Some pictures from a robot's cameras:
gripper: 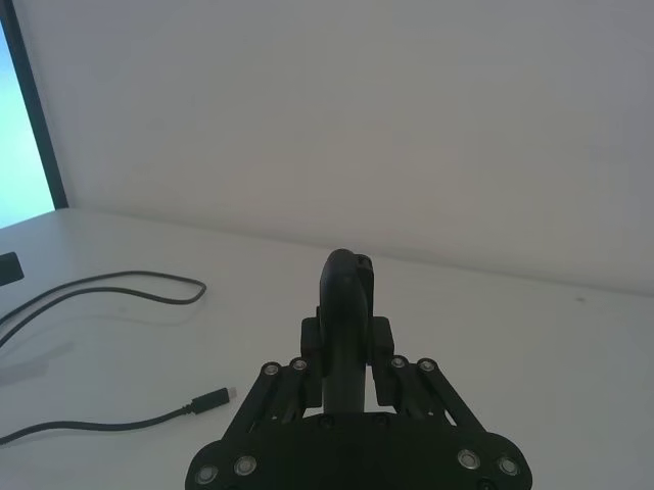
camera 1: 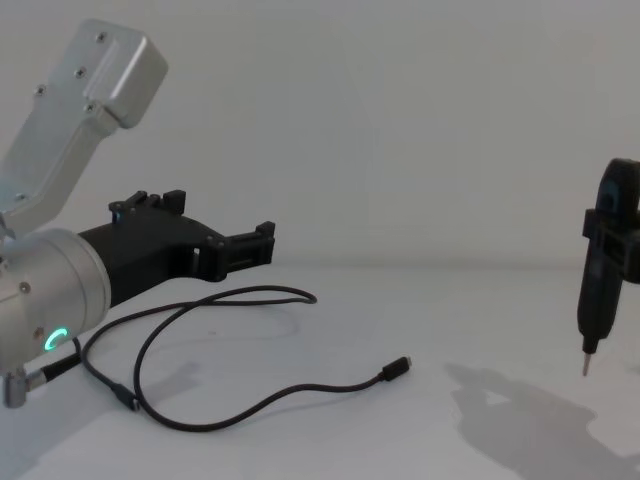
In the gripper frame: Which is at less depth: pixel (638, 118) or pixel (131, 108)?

Pixel (638, 118)

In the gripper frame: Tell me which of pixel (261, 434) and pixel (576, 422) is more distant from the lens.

Pixel (576, 422)

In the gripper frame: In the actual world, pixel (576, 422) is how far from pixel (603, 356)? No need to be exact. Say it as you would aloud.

Eleven centimetres

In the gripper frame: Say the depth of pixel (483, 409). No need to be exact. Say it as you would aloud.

Thirty-four centimetres

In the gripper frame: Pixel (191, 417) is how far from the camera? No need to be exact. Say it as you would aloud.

Thirty-three centimetres

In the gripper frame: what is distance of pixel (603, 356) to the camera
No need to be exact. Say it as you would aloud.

Forty-one centimetres

